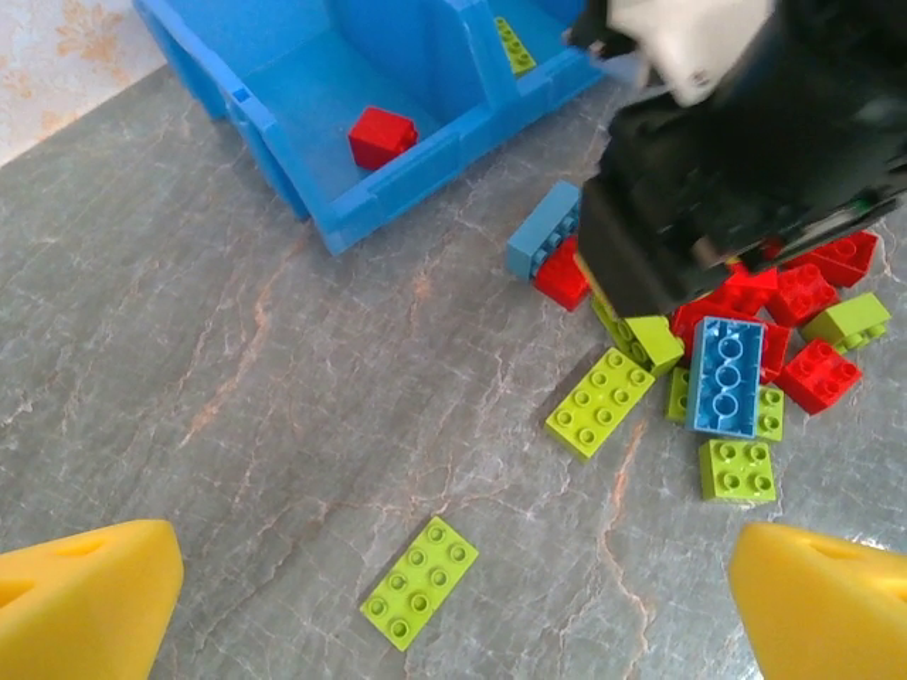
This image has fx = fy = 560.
If this picture were projected onto a translucent screen, which side would the green brick @ (x=734, y=468) be on for someone watching from behind it: left or right?
Left
Would it be false to say the green brick @ (x=734, y=468) is to the left of the long blue brick @ (x=553, y=220) from the camera's view?
Yes
If objects were handed over in order from the top of the image to the bottom, which of the green brick @ (x=734, y=468) or the long blue brick @ (x=553, y=220) would be handed over first?
The long blue brick
